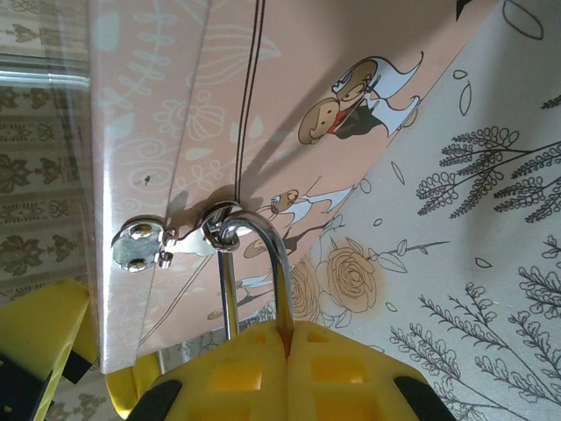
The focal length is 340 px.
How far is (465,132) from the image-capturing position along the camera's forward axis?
0.090 meters

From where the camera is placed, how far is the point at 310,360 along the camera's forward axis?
0.070 metres

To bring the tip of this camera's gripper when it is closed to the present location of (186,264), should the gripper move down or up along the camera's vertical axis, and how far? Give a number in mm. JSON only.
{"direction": "up", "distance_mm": 19}

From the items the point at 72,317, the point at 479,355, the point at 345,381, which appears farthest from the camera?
the point at 72,317

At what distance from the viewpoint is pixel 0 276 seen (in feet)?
1.829

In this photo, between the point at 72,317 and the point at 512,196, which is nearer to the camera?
the point at 512,196

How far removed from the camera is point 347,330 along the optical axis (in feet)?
0.459

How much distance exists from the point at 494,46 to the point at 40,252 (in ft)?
2.313

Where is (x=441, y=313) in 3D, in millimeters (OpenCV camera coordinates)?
(48, 31, 104)

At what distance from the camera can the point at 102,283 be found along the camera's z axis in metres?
0.093

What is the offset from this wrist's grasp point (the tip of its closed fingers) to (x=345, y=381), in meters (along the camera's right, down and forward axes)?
(0.012, 0.001, -0.020)

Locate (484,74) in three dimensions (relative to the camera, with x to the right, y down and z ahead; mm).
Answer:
(50, -34, 84)

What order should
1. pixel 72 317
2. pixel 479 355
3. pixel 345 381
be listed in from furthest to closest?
pixel 72 317, pixel 479 355, pixel 345 381

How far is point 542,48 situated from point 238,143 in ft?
0.229

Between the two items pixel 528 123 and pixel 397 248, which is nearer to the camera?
pixel 528 123

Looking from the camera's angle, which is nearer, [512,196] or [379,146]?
[512,196]

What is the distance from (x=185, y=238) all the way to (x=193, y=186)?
2.0 cm

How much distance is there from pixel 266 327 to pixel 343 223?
0.198 ft

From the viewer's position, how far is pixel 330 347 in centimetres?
7.5

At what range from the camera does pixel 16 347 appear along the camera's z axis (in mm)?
127

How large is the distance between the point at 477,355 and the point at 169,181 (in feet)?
0.312

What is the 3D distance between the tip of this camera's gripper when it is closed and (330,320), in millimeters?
60

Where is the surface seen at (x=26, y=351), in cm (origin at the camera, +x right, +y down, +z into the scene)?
(-9.7, 5.4, 12.8)

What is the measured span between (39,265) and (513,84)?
0.707 meters

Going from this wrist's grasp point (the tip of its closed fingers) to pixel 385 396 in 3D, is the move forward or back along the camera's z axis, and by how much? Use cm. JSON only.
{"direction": "back", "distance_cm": 3.5}

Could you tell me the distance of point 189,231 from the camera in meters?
0.094

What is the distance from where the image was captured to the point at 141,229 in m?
0.080
